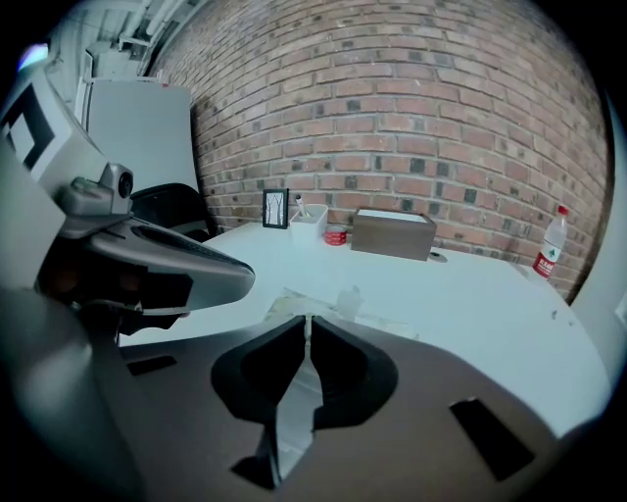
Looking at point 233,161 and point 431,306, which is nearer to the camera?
point 431,306

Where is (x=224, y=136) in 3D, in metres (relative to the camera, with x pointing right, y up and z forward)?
(-0.395, 0.494, 0.515)

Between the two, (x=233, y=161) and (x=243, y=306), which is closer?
(x=243, y=306)

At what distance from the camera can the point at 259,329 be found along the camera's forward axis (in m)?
0.079

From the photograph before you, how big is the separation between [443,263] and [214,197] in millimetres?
1006

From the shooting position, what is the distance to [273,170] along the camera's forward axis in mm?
507

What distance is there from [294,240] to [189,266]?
385 millimetres

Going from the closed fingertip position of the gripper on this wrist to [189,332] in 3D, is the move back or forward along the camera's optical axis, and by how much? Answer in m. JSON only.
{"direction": "forward", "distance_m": 0.067}

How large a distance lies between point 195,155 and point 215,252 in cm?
94.9

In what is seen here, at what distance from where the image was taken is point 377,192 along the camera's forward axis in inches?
16.07

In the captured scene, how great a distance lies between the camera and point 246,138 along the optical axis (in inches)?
19.18

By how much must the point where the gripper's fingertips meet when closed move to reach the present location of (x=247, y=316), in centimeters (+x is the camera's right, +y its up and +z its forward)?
(-9.8, -5.8, 10.6)

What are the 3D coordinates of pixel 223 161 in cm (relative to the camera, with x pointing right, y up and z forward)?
(-41.6, 39.9, 57.5)

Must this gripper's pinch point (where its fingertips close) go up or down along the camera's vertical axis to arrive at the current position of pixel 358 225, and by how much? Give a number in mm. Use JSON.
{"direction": "up", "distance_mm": 106}

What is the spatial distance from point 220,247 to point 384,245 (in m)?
0.482

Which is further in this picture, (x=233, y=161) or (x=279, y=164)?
(x=233, y=161)

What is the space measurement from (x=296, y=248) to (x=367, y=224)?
0.654 feet

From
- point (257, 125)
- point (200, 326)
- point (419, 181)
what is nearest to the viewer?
point (200, 326)

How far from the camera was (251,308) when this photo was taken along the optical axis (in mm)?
227

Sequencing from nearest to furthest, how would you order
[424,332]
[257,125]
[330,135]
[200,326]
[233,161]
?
[424,332] < [200,326] < [330,135] < [257,125] < [233,161]

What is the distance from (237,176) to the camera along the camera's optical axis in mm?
583

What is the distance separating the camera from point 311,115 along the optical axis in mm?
374

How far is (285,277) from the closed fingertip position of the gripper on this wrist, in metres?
0.198

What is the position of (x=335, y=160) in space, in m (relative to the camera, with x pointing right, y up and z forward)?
(0.070, 0.266, 0.415)

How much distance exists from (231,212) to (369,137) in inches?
26.82

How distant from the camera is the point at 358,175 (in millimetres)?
409

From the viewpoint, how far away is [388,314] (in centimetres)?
20.3
